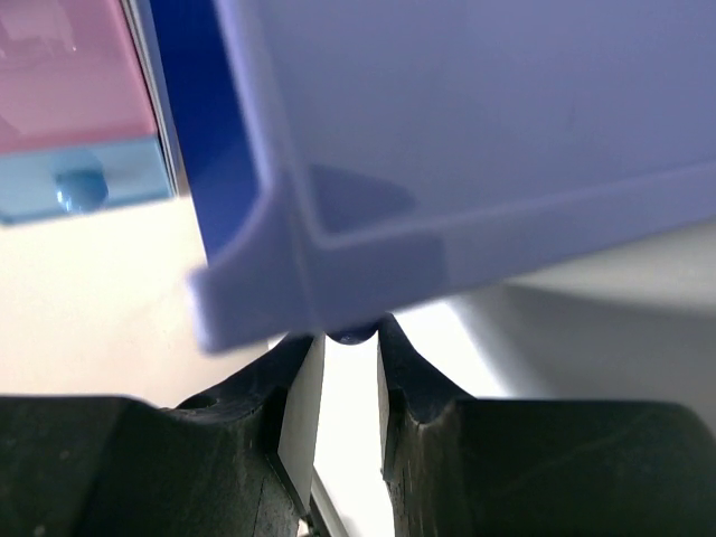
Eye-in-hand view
Prompt: Is the surface at x=403, y=184 nearer to the camera than the surface at x=123, y=135, or the other way round?
1. the surface at x=403, y=184 2. the surface at x=123, y=135
Response: 1.

Prompt: Say the depth of the surface at x=517, y=237.
1. 249 mm 2. 70 mm 3. 132 mm 4. 37 mm
Response: 2.

Prompt: Work out how far the surface at x=123, y=135 is from the surface at x=506, y=385.
1. 156 mm 2. 40 mm 3. 79 mm 4. 310 mm
Response: 1.

